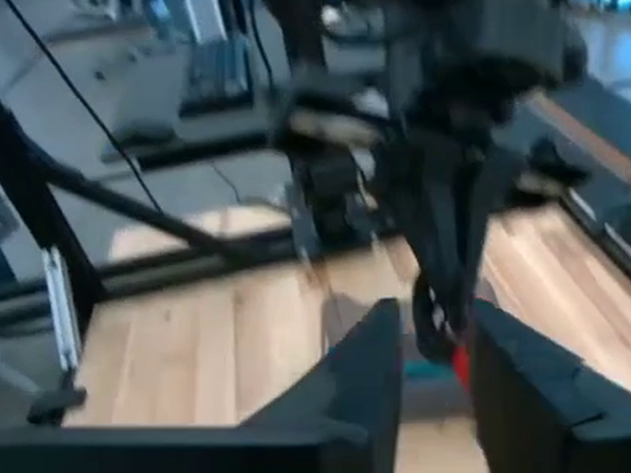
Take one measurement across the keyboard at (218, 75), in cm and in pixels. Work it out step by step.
Actual size ~ 14.2 cm
Edges: (185, 81), (248, 71)
Size in pixels = sqrt((248 - 185)**2 + (81 - 71)**2) = 64 px
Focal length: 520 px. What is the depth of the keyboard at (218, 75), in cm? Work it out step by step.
Depth = focal length * actual size / size in pixels = 520 * 14.2 / 64 = 115.4 cm
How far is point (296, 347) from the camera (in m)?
0.65
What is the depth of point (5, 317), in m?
0.72
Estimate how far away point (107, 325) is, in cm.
70.6
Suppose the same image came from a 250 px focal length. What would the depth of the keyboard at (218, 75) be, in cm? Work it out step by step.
Depth = focal length * actual size / size in pixels = 250 * 14.2 / 64 = 55.5 cm
